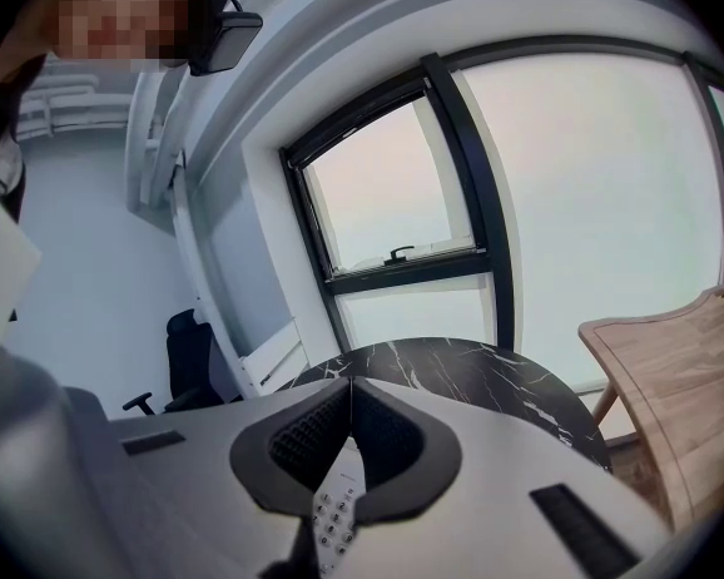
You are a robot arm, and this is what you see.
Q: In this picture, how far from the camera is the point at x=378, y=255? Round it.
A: 101 centimeters
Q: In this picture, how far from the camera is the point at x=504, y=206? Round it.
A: 64 centimeters
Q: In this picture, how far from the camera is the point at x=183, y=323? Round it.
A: 109 centimeters
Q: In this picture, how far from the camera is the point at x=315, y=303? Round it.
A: 110 centimeters
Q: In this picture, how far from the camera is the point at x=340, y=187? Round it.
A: 98 centimeters
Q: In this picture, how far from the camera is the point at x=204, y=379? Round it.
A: 98 centimeters
